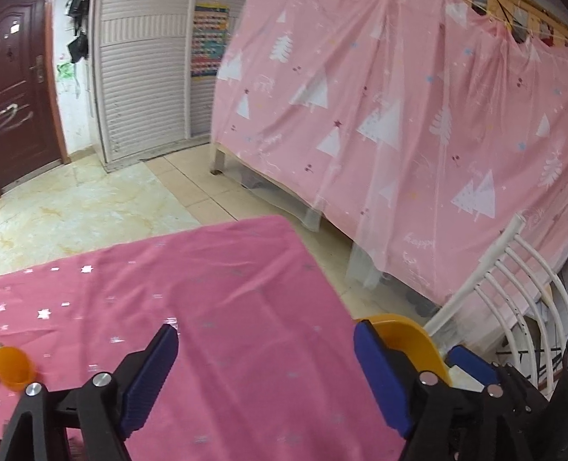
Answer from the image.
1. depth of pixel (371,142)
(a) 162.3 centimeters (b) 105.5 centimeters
b
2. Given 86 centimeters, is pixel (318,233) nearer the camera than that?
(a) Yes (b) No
b
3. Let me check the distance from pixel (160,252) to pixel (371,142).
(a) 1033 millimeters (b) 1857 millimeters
a
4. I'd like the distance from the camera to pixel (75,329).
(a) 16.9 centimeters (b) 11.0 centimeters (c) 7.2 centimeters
a
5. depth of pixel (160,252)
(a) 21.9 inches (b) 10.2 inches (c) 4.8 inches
b
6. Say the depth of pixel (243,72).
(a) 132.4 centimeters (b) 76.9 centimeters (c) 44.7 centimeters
a
